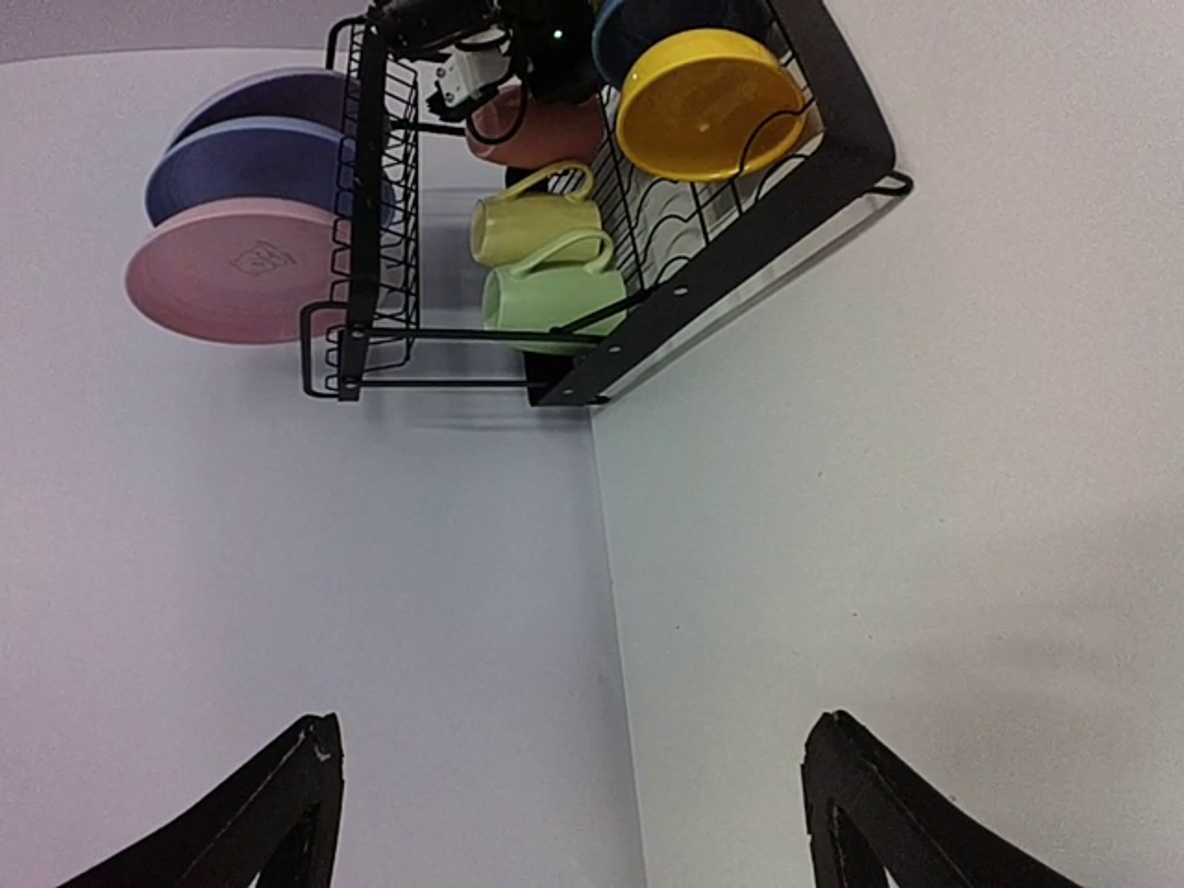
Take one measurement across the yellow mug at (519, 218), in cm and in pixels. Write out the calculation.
Real size ≈ 11.4 cm
Endpoints: (470, 239), (592, 189)
Size in the image = √((592 - 470)² + (239 - 189)²) = 132 px
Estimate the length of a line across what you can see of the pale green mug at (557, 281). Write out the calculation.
Real size ≈ 11.1 cm
Endpoints: (484, 313), (611, 259)
Size in the image = √((611 - 484)² + (313 - 259)²) = 138 px
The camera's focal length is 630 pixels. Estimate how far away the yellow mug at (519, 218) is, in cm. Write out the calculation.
Distance from the camera = focal length · real size / size in the image = 630 · 11.4 / 132 = 54.4 cm
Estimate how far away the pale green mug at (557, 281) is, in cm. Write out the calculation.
Distance from the camera = focal length · real size / size in the image = 630 · 11.1 / 138 = 50.7 cm
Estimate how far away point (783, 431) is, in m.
0.378
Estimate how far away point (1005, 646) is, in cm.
23.4
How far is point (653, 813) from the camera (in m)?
0.525
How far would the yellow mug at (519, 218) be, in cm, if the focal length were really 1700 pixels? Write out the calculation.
Distance from the camera = focal length · real size / size in the image = 1700 · 11.4 / 132 = 146.8 cm
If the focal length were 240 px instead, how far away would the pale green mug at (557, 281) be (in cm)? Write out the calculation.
Distance from the camera = focal length · real size / size in the image = 240 · 11.1 / 138 = 19.3 cm
